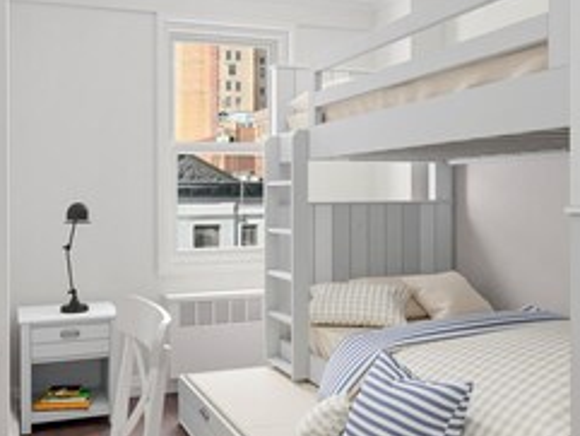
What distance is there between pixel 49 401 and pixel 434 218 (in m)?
2.41

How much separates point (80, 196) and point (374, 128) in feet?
7.50

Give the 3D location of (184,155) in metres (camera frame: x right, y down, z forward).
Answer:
(-0.69, -0.40, 5.07)

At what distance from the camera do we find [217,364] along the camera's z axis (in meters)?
4.66

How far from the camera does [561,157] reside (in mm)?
3856

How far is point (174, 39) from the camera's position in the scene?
502cm

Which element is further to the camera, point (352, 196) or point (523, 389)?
point (352, 196)

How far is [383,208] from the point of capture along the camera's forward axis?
4.44 m

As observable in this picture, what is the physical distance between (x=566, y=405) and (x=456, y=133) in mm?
882

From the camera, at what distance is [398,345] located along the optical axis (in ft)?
9.77

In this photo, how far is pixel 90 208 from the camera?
467cm

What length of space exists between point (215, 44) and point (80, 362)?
2.22 metres

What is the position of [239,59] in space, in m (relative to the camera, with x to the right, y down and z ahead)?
(-0.34, -1.06, 5.24)

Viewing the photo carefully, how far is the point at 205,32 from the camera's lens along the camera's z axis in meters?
5.07

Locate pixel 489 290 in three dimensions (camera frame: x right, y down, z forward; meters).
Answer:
(1.14, 0.42, 4.38)

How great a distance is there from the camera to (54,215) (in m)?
4.59

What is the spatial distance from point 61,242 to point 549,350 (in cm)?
300

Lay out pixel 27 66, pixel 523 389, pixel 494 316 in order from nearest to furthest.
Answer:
pixel 523 389 → pixel 494 316 → pixel 27 66

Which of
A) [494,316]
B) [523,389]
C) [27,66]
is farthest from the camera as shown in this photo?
[27,66]

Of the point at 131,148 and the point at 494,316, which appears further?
the point at 131,148

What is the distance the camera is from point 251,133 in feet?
17.2

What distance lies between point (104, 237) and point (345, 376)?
2.28 meters
